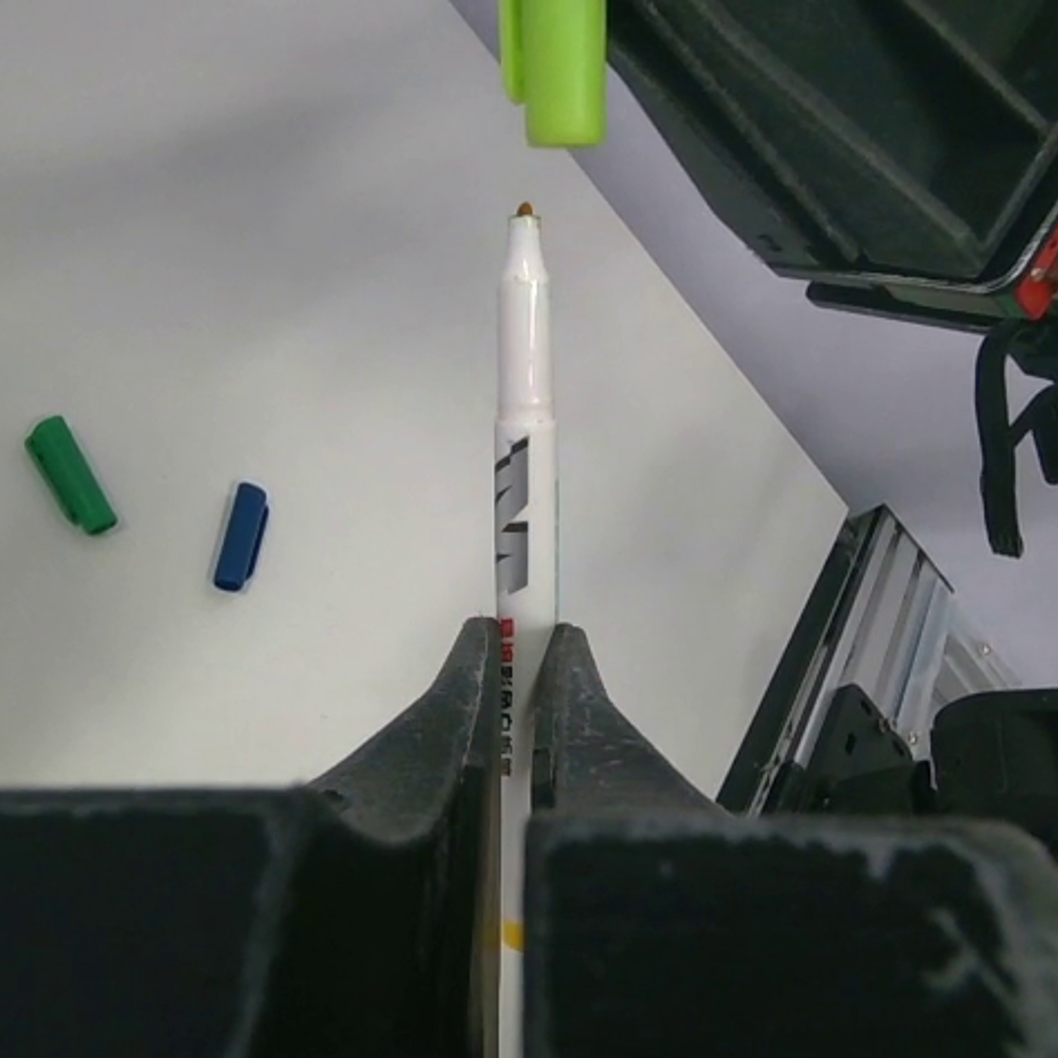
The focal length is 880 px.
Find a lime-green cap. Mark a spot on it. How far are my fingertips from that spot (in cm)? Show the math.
Where the fingertips would meet: at (577, 653), depth ≈ 14.9 cm
Lime-green cap: at (551, 39), depth ≈ 11.5 cm
Ahead = object depth - fingertip depth = 11.5 - 14.9 = -3.4 cm
Right of the fingertips ≈ -0.4 cm
Down from the fingertips ≈ -8.5 cm
Straight-line distance = sqrt(ahead^2 + right^2 + down^2) = sqrt((-3.4)^2 + (-0.4)^2 + (-8.5)^2) = 9.2 cm
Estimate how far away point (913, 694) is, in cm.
59.4
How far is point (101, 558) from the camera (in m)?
0.296
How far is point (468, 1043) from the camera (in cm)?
7.6
